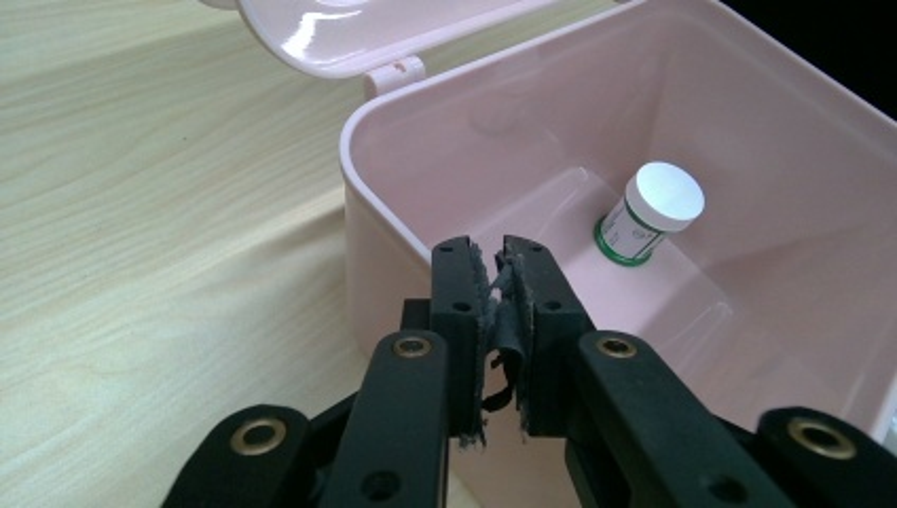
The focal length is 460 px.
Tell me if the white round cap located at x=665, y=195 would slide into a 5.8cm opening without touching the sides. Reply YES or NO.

YES.

